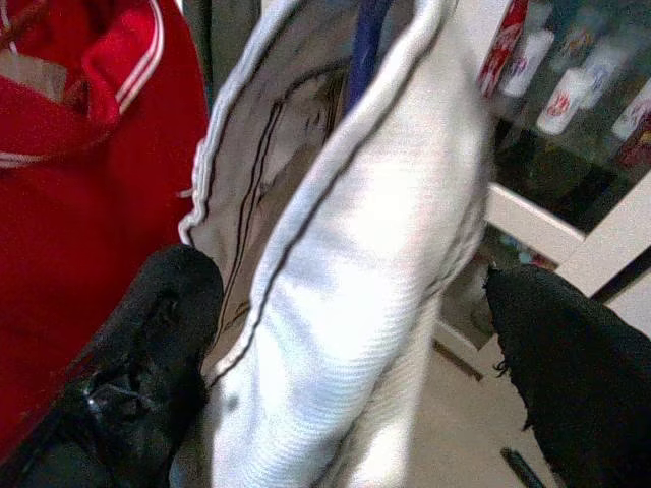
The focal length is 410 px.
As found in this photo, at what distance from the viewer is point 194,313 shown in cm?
8.1

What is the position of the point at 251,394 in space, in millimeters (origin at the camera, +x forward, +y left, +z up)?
(80, 14, -31)

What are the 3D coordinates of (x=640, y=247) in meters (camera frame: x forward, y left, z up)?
(0.528, -0.410, -0.014)

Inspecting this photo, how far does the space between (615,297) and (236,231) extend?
0.649m

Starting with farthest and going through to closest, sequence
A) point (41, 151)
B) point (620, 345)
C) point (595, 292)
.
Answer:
point (595, 292) → point (41, 151) → point (620, 345)

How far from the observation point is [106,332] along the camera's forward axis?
0.066 metres

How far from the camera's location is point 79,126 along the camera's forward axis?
232 mm

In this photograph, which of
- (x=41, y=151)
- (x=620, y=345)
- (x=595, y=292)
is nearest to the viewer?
(x=620, y=345)

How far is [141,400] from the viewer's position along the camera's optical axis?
0.199 ft

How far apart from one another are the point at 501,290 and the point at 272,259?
0.056m

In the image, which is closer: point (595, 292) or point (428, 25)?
point (428, 25)

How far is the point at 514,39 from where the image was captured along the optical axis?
0.578 metres

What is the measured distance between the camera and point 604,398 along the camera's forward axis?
67mm

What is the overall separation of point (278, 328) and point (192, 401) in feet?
0.067

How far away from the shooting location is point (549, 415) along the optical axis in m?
0.077

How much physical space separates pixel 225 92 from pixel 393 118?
0.056 m

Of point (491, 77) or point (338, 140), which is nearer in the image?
point (338, 140)

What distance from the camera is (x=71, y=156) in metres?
0.244

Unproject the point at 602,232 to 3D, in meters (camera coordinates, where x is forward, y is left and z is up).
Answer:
(0.552, -0.378, 0.007)

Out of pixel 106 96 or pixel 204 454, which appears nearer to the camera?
pixel 204 454

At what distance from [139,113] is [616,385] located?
11.92 inches

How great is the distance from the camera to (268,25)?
0.094 meters

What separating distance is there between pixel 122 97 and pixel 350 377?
0.878 feet
